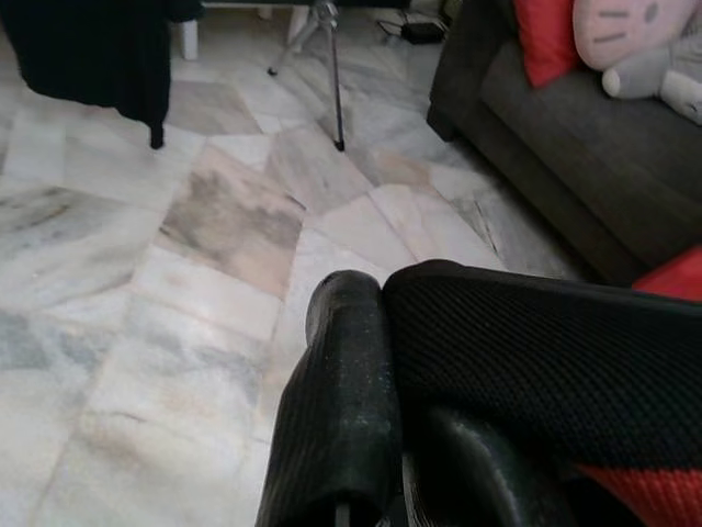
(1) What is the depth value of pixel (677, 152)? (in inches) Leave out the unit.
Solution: 40.7
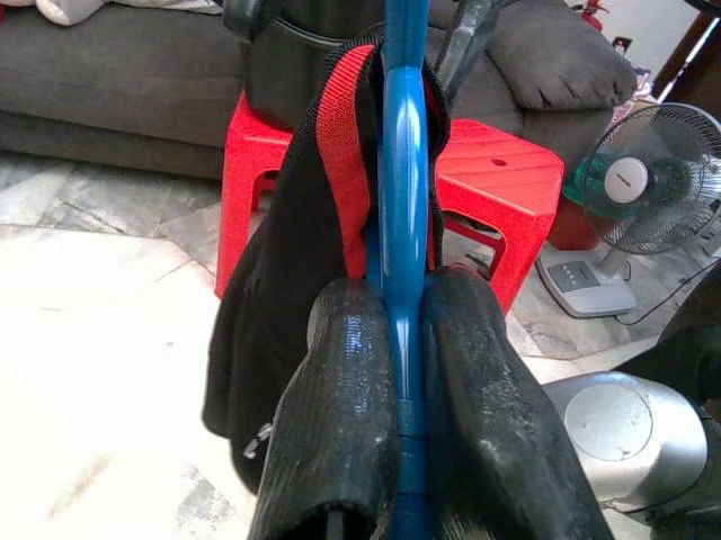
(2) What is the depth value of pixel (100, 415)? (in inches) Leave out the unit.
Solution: 33.4
